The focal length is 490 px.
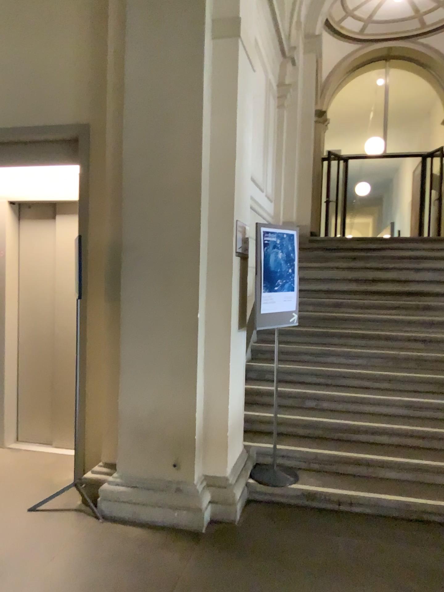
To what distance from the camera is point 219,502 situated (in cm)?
316

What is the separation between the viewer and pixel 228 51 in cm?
316

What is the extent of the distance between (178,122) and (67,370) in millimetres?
2466

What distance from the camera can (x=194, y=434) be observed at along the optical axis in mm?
3092

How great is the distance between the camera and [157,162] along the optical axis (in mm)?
3133

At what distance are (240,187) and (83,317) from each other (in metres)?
1.58

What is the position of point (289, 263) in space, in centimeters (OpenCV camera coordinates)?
(50, -19, 364)

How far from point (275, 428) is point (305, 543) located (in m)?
1.15

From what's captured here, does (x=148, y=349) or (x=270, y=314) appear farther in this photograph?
(x=270, y=314)

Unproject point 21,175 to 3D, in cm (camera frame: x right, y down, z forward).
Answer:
(-175, -99, 429)

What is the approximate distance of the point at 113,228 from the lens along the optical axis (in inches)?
128

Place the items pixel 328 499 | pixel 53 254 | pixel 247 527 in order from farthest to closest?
pixel 53 254 → pixel 328 499 → pixel 247 527

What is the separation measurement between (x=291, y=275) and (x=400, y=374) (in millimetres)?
1550

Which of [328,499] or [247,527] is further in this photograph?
[328,499]

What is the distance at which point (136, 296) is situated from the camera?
3182 mm

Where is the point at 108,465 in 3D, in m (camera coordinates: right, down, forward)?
(-0.77, 1.21, 3.38)

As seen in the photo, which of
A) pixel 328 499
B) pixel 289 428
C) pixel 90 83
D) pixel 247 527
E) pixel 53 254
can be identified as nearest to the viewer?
pixel 247 527

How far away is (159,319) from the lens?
10.3 ft

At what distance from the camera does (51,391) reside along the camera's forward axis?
4434mm

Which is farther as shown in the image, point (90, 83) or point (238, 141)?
point (90, 83)

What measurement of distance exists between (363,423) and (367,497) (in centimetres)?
73

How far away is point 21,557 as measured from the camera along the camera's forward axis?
8.80ft

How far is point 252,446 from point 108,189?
2.24 m
